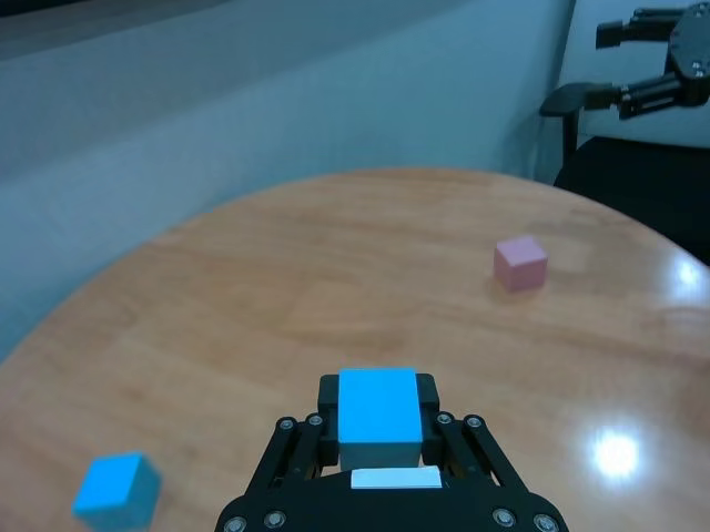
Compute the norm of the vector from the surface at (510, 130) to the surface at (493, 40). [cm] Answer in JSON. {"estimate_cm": 27.2}
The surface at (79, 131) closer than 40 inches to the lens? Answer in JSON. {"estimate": true}
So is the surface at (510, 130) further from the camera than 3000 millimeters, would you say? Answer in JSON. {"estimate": false}
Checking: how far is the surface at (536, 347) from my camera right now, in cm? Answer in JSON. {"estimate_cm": 30.3}
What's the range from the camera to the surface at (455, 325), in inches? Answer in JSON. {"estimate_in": 13.0}
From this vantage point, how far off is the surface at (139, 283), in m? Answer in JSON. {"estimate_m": 0.447}
